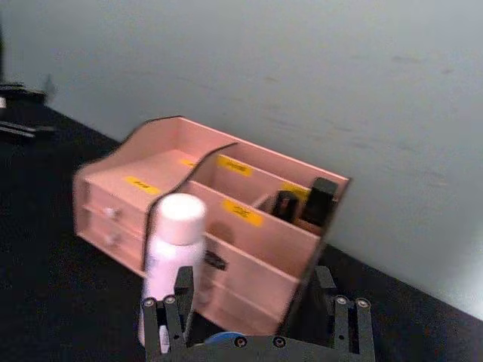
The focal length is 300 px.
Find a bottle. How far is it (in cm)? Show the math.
Pixel: (176, 246)
Edges: (149, 245), (204, 251)
Size in pixels = sqrt((204 - 149)^2 + (251 - 245)^2) = 55 px
Physical size: about 4.3 cm
Distance = focal length * physical size / size in pixels = 300 * 4.3 / 55 = 23.5 cm
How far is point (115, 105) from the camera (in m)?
0.661
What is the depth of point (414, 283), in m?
0.445
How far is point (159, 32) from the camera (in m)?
0.548
